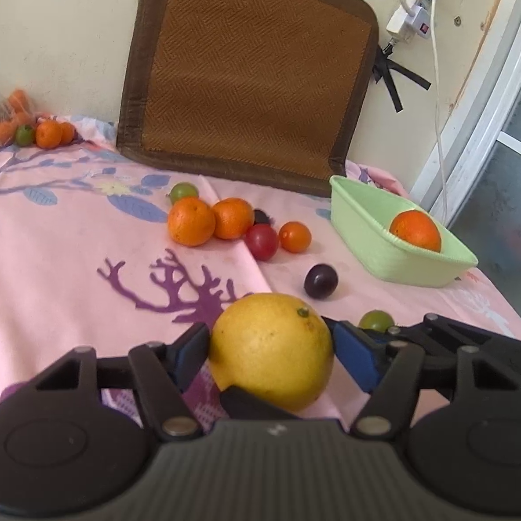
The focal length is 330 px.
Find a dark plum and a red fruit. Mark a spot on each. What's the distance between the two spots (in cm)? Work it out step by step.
Dark plum: at (321, 280), depth ~ 24.9 cm
Red fruit: at (262, 241), depth ~ 26.6 cm
Gap across the image ~ 5.5 cm
Depth gap = 26.6 - 24.9 = 1.7 cm
Distance = sqrt(gap across the image**2 + depth gap**2) = sqrt(5.5**2 + 1.7**2) = 5.8 cm
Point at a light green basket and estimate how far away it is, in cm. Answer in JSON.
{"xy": [365, 230], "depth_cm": 32.3}
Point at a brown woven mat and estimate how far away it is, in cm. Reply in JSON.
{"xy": [251, 68], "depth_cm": 42.0}
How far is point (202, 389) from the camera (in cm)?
15.6
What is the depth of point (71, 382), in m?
0.075
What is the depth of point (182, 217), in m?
0.239
